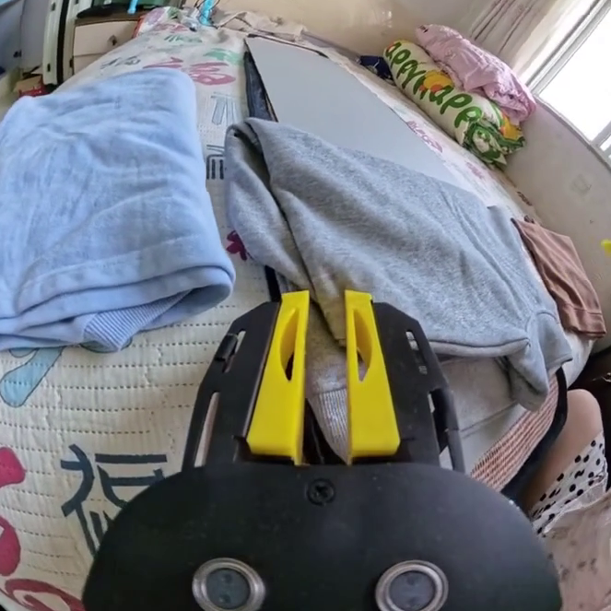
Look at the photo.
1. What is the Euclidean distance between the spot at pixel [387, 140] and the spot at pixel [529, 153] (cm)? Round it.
168 cm
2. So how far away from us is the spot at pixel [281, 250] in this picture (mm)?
Its depth is about 230 mm.
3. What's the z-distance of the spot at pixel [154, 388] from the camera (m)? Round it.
Roughly 0.17 m.
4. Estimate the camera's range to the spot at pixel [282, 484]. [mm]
Depth: 50 mm.
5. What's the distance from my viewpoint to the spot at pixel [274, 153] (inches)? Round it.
Approximately 11 in.
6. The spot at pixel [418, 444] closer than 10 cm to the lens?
Yep
